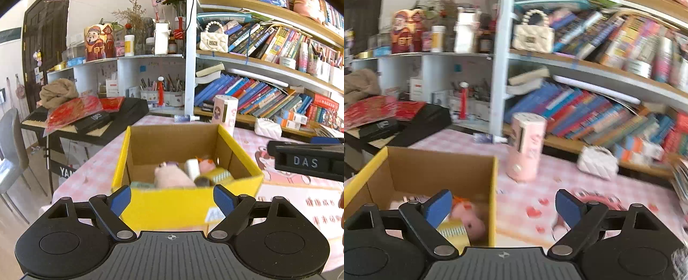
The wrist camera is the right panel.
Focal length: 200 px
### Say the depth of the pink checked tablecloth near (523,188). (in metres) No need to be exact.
0.48 m

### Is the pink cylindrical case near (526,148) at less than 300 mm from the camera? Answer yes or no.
No

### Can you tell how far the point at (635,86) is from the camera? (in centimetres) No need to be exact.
67 cm

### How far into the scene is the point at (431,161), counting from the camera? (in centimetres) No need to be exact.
37 cm

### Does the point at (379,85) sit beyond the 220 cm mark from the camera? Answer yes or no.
No

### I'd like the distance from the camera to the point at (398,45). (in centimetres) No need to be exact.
78 cm

